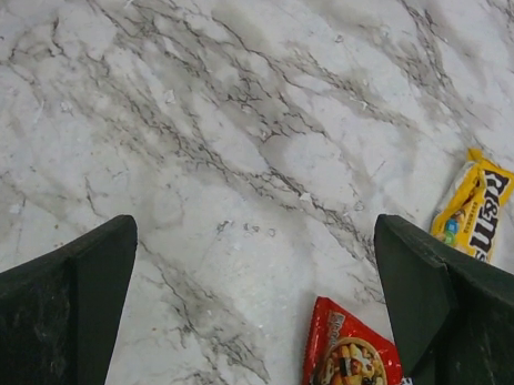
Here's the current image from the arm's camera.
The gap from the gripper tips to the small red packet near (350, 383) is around 174 millimetres.
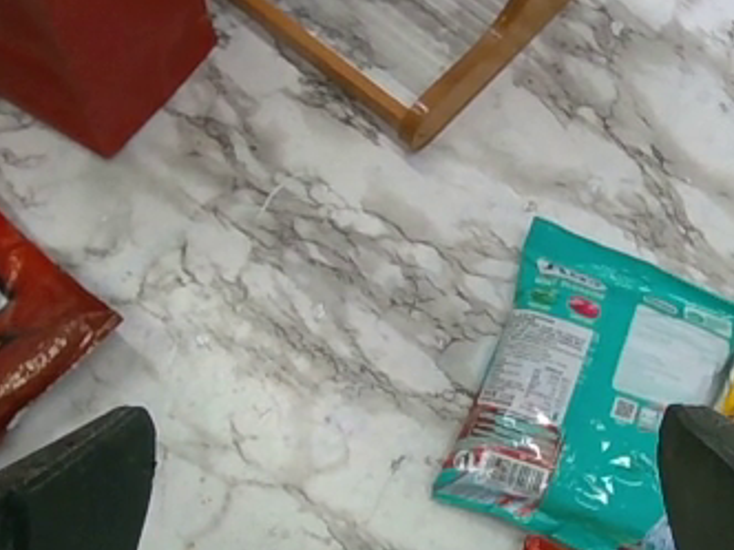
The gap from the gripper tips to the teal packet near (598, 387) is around 331 millimetres.
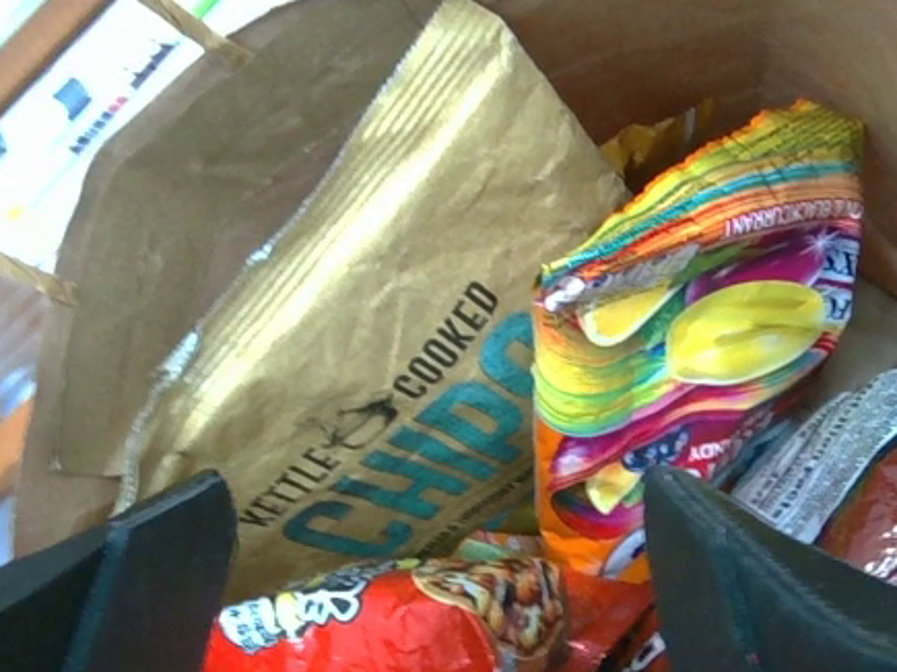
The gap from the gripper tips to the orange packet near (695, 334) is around 108 millimetres.
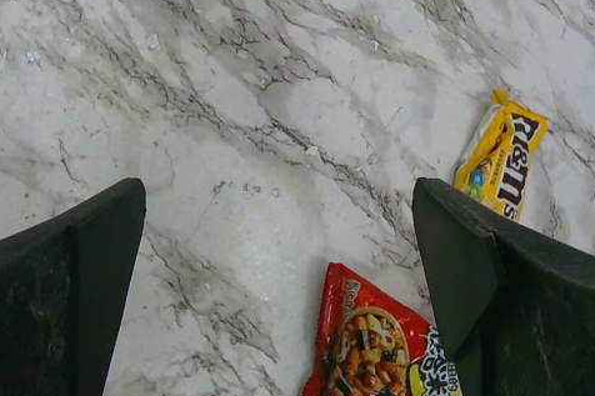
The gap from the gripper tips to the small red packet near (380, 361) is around 170 millimetres.
